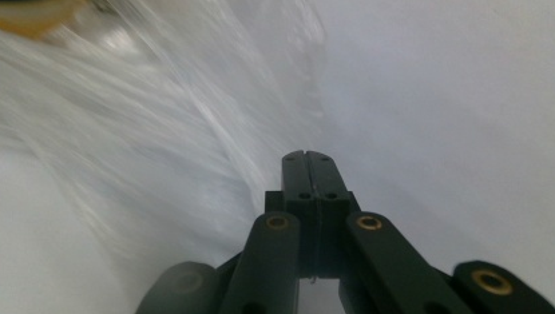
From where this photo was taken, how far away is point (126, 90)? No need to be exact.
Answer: Point (126, 90) sits 14 centimetres from the camera.
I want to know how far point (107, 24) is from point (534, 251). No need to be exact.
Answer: The vector from point (107, 24) to point (534, 251) has a length of 24 centimetres.
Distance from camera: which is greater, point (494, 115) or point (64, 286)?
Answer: Of the pair point (494, 115) and point (64, 286), the one farther out is point (494, 115).
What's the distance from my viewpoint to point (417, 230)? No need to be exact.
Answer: Point (417, 230) has a depth from the camera of 14 centimetres.
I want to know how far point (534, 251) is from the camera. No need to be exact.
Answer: Seen from the camera, point (534, 251) lies at a depth of 14 centimetres.
